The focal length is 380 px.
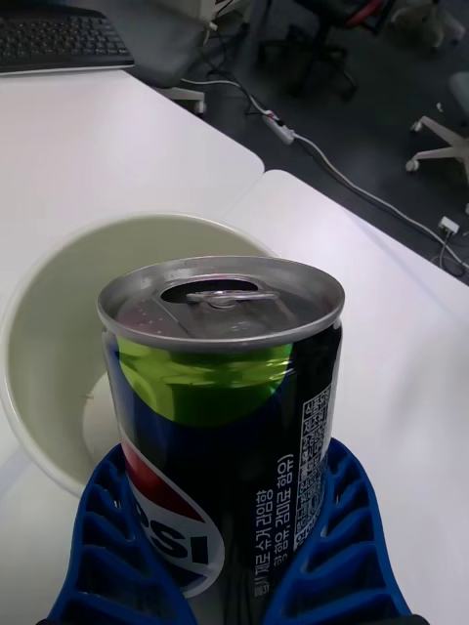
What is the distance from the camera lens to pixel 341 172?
2.043 meters

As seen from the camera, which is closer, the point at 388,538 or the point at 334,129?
the point at 388,538

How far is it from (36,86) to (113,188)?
250 millimetres

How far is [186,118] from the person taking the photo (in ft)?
2.280

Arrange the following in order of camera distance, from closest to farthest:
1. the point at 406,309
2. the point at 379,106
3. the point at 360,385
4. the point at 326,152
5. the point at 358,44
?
the point at 360,385 < the point at 406,309 < the point at 326,152 < the point at 379,106 < the point at 358,44

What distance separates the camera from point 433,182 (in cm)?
219.0

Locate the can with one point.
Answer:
(224, 419)

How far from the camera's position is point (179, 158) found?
25.31 inches

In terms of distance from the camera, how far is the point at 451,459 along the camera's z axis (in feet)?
1.667

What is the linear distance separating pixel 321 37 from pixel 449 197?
1193 millimetres

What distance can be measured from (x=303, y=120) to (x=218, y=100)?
0.495 meters

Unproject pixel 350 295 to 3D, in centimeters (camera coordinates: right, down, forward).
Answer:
(18.2, -3.0, 59.6)

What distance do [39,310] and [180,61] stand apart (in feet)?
4.853

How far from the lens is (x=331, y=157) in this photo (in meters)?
2.088

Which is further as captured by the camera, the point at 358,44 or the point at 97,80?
the point at 358,44

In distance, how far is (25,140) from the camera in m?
0.580

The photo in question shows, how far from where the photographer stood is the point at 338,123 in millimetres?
2243

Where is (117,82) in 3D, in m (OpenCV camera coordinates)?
(-0.210, -0.423, 0.694)
